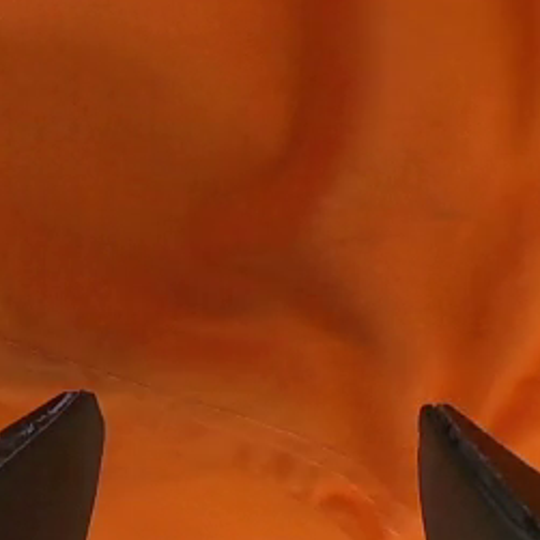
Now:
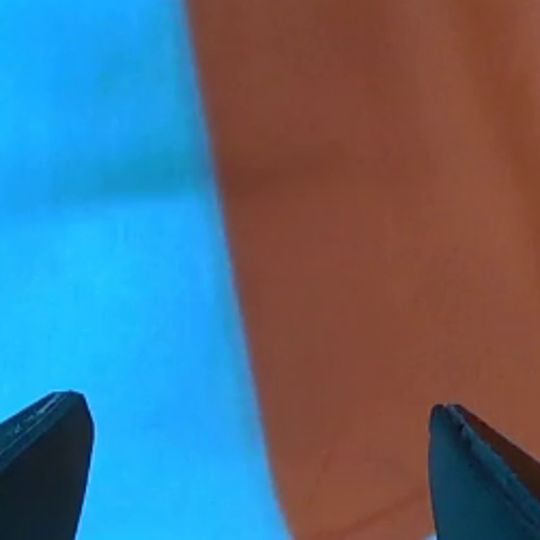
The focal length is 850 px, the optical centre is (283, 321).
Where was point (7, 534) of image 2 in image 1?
on the gripper
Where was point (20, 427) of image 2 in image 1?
on the gripper
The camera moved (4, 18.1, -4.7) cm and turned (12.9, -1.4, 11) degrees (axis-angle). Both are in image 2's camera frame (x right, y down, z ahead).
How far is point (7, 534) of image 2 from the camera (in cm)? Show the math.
In image 1: it moves with the camera, so can't triangulate
Depth ≈ 10.9 cm
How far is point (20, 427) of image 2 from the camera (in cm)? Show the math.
In image 1: it moves with the camera, so can't triangulate
Depth ≈ 12.4 cm
